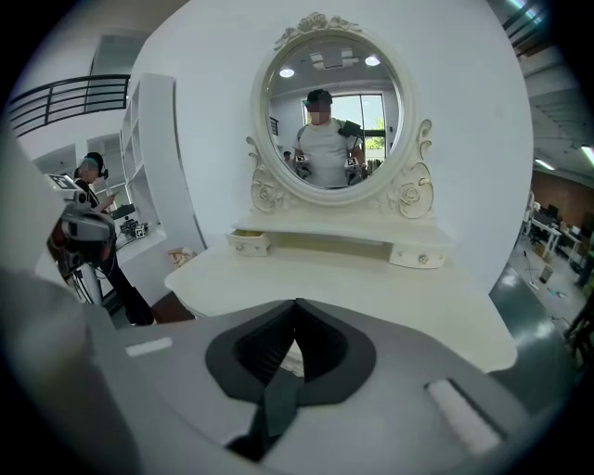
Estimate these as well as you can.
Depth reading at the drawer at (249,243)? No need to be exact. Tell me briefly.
18 inches from the camera.
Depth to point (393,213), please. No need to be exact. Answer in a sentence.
It's 16 inches away.
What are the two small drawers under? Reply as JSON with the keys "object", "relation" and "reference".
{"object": "two small drawers", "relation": "under", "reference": "the raised ledge of the dressing table"}
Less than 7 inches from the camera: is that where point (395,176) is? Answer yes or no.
no
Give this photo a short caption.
White vanity with an ornate oval mirror
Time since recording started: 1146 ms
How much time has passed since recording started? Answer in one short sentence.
1146 ms have passed since recording started.
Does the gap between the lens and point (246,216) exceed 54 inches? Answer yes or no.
no
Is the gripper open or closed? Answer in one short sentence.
The gripper is closed, with the tips of its jaws together.
